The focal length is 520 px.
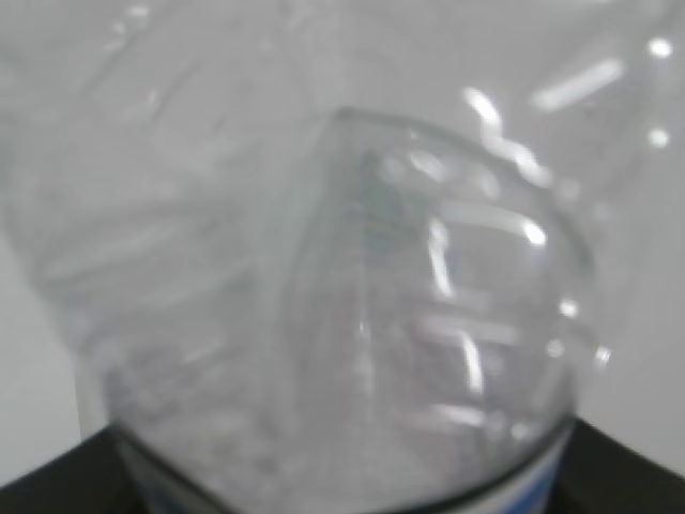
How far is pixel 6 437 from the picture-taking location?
355 mm

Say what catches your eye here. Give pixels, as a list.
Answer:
- blurred bottle [353,322]

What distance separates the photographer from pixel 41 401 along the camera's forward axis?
13.97 inches
